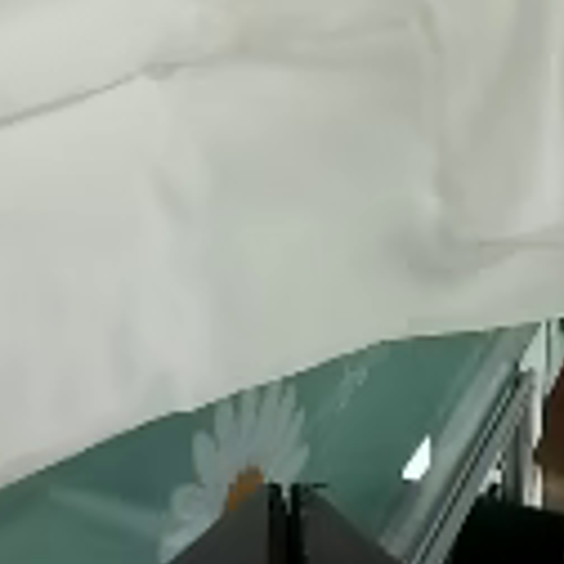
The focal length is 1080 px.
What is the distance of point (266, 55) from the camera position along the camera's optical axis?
0.394 m

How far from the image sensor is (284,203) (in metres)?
0.425

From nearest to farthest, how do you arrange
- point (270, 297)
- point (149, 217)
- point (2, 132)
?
point (2, 132) → point (149, 217) → point (270, 297)

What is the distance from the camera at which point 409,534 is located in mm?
631

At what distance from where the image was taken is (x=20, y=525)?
1.001 feet

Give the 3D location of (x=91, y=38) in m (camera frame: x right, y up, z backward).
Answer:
(-0.052, 0.067, -0.303)

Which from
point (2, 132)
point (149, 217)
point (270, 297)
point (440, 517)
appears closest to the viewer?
point (2, 132)

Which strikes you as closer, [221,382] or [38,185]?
[38,185]

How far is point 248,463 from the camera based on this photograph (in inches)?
16.88

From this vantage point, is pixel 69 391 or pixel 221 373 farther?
pixel 221 373

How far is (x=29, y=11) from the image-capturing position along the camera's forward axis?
0.279 metres

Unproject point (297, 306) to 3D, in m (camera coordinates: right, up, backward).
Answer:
(0.007, -0.010, -0.451)

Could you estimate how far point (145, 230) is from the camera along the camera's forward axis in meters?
0.341

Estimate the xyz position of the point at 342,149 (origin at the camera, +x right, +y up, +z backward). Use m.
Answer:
(0.026, 0.056, -0.465)

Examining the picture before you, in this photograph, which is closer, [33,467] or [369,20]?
[33,467]

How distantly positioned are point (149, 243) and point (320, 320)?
0.144 metres

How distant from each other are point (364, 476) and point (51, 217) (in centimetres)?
29.8

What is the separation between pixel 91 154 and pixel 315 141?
14.9cm

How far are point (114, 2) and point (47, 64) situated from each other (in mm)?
34

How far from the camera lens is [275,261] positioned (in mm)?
427

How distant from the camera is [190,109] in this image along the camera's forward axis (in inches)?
13.93

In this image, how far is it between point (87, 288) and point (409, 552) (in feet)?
1.244

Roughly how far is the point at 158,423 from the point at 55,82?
125mm
